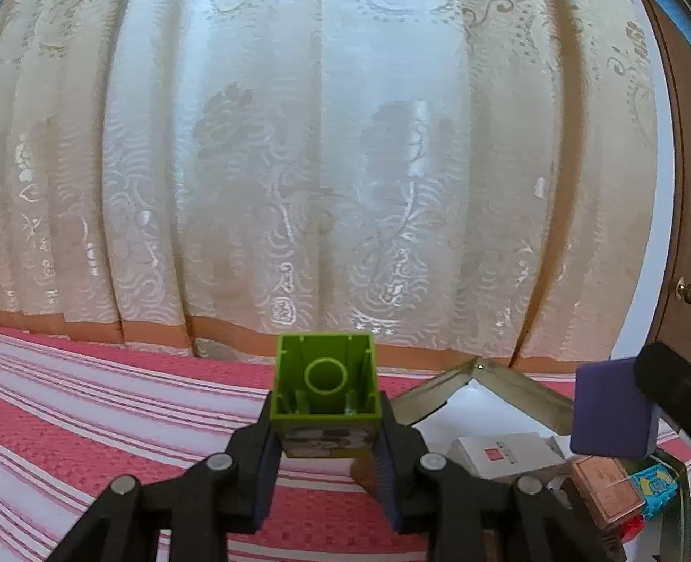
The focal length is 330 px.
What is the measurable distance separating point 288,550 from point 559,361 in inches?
18.36

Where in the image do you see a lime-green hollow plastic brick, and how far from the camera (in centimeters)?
(326, 389), 9.7 centimeters

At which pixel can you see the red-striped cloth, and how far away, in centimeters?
(70,407), 20.5 centimeters

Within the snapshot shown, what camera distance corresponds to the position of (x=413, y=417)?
0.894 ft

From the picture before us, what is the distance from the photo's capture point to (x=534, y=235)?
0.340m

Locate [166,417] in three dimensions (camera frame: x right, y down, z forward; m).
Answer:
(-0.158, 0.117, 0.236)

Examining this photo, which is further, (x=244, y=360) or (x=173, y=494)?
(x=244, y=360)

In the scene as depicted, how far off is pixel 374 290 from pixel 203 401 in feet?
0.693

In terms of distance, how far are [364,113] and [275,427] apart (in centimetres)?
30.7

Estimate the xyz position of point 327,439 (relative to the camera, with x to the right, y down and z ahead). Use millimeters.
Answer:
(-5, 49, 92)

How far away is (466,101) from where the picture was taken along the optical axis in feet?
0.954

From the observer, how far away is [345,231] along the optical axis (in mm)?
338

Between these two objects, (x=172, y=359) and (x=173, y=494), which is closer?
(x=173, y=494)

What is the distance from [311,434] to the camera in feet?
0.292

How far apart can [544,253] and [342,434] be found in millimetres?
387

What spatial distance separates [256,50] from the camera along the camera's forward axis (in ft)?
0.839

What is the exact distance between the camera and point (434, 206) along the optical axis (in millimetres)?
319

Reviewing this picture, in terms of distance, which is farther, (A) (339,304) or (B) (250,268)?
(A) (339,304)

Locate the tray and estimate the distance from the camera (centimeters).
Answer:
(521,386), 29.8 centimeters

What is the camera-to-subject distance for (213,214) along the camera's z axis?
0.322 m
